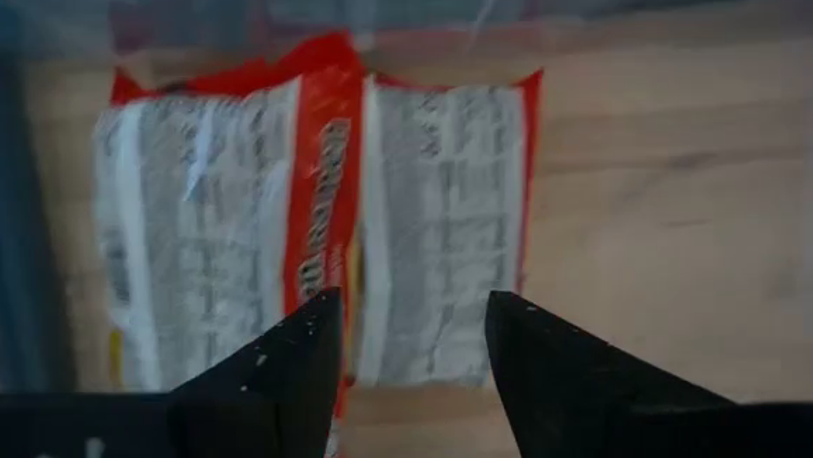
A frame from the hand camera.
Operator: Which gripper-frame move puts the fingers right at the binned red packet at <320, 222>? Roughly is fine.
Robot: 3 centimetres left, then 1 centimetre up, then 5 centimetres forward
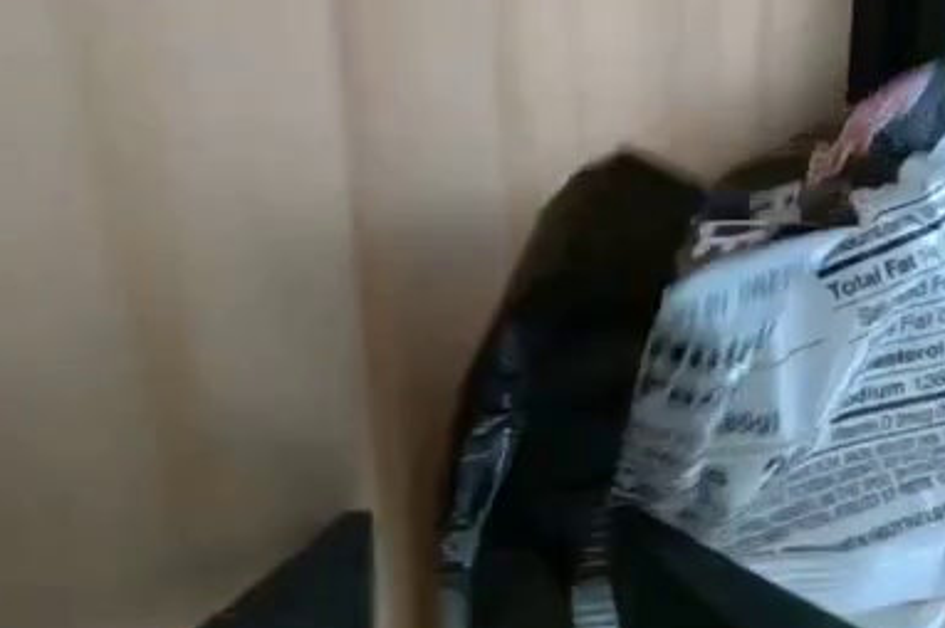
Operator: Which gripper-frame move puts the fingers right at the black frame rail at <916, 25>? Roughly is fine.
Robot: 9 centimetres right, then 7 centimetres up, then 8 centimetres forward
